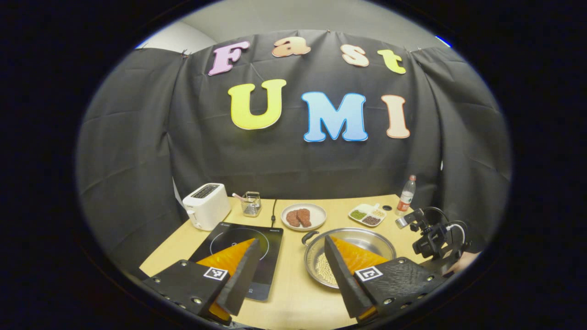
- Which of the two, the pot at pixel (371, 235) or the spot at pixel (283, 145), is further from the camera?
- the spot at pixel (283, 145)
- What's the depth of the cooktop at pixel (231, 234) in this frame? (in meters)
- 0.497 m
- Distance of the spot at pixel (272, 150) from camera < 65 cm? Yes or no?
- no
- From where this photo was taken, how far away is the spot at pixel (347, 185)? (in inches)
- 35.9 in
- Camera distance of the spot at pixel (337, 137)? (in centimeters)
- 82.4 cm
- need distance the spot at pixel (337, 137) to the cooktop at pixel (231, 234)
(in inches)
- 31.2 in
